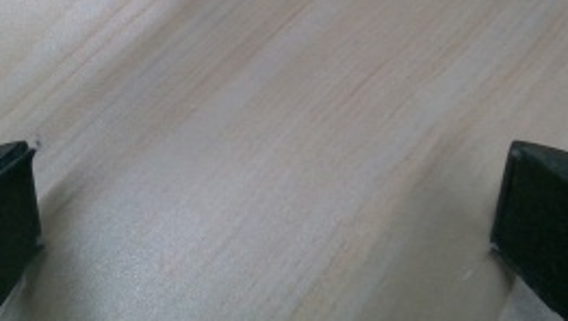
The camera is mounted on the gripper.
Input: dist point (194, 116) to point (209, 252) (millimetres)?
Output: 32 mm
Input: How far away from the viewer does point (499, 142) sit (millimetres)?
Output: 118 mm
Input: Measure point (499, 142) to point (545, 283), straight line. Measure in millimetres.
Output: 43 mm
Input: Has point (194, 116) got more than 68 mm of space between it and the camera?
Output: yes
